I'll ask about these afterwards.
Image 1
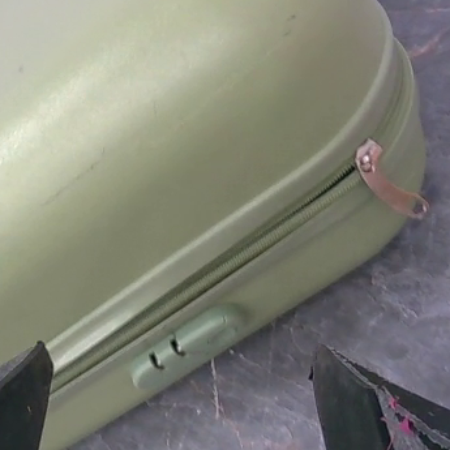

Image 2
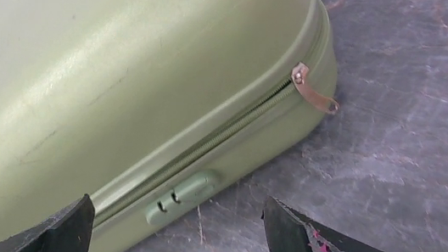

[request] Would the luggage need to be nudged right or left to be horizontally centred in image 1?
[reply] right
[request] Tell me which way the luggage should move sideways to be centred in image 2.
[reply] right
